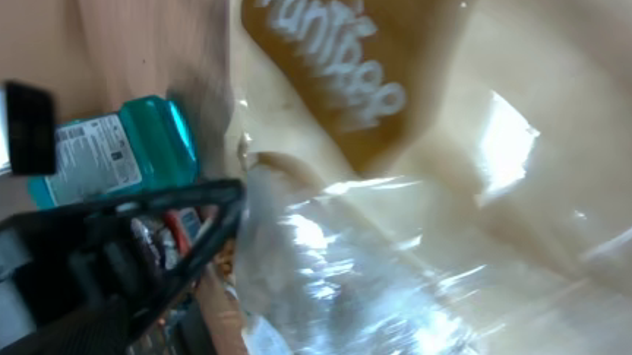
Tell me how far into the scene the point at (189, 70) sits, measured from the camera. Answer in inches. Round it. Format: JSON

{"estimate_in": 11}

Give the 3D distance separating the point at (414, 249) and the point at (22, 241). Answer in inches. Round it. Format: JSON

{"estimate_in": 6}

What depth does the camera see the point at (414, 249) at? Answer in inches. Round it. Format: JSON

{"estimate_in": 5}

